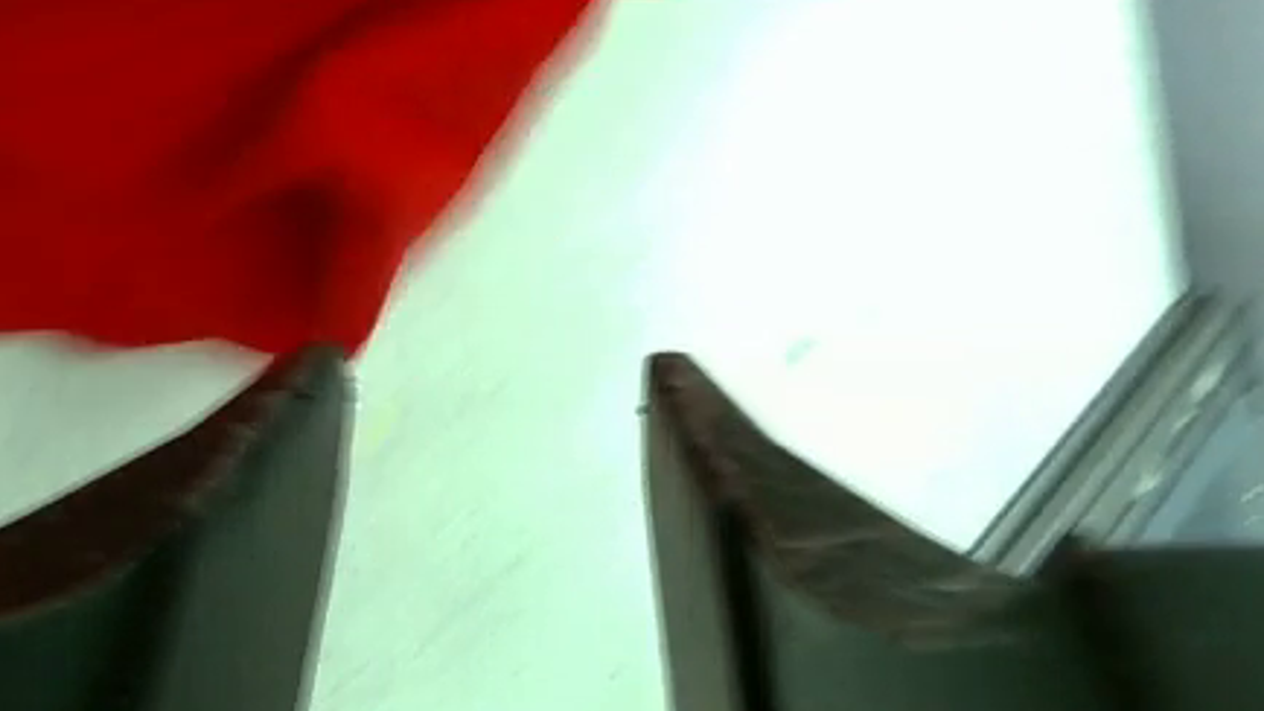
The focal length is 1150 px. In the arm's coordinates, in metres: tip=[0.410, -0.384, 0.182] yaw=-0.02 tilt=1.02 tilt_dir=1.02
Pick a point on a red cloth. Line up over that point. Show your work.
Red cloth: at (77, 30)
Spot straight below the gripper: (126, 295)
Offset right in the picture ≈ -0.014 m
Offset up in the picture ≈ 0.056 m
Picture right, in the arm's axes = (cos(yaw), sin(yaw)) = (cos(-0.02), sin(-0.02)) = (1.000, -0.020)
Picture up, in the arm's axes = (-sin(yaw), cos(yaw)) = (0.020, 1.000)
Move = offset right · picture right + offset up · picture up = -0.014 · (1.000, -0.020) + 0.056 · (0.020, 1.000) = (-0.013, 0.056) m
New position = tip + move = (0.410, -0.384) + (-0.013, 0.056) = (0.397, -0.328) m
Distance to move = √((-0.013)² + 0.056²) = 0.057 m
Lined up before moving (within 0.02 m)? 0.057 ≥ 0.02, so no
